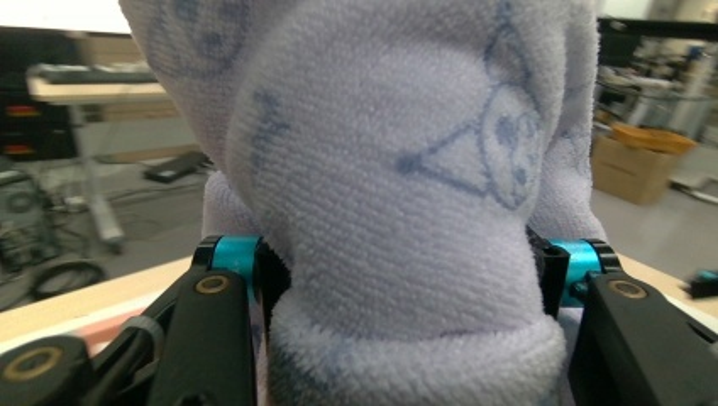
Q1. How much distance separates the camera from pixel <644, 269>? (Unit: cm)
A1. approximately 56.8 centimetres

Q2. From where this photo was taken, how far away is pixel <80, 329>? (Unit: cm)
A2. approximately 34.7 centimetres

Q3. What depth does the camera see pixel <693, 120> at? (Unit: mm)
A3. approximately 2913 millimetres

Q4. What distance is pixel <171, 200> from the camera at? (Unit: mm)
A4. approximately 1910 millimetres

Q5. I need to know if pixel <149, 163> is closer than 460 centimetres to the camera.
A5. yes

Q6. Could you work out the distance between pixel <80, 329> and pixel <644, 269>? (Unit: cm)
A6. approximately 74.4 centimetres

